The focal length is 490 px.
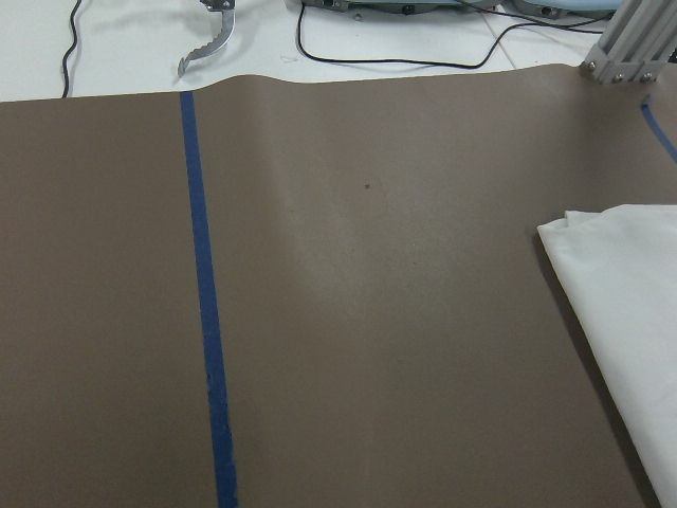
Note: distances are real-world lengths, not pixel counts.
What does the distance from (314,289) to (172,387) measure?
0.100 metres

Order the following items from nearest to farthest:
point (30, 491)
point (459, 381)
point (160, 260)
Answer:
point (30, 491), point (459, 381), point (160, 260)

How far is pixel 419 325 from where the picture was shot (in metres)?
0.306

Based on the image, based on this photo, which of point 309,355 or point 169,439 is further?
point 309,355

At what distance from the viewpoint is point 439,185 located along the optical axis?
1.215 feet

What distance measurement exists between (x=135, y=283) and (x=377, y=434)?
0.169 meters

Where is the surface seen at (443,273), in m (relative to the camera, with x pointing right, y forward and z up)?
(0.070, 0.329, -0.011)

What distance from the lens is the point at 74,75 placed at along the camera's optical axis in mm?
538

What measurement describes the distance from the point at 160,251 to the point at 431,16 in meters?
0.546

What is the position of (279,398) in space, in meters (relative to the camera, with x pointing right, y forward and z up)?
(-0.033, 0.272, -0.078)

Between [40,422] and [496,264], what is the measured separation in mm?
287

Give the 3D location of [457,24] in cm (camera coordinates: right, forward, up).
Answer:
(16.3, 67.5, 31.9)

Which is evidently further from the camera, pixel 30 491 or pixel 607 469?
pixel 607 469

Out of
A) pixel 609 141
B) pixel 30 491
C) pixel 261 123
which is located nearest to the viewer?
pixel 30 491

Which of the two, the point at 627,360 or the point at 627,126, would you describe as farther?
the point at 627,126

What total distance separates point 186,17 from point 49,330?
1.575 ft

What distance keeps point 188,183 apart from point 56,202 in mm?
85

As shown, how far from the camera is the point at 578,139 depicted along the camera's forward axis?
1.368 ft

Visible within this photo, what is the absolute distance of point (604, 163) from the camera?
40.5 centimetres

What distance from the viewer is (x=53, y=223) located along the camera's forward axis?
31.6cm

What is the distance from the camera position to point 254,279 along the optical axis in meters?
0.310

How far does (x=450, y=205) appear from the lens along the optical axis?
0.361 meters

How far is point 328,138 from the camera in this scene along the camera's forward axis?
15.11 inches
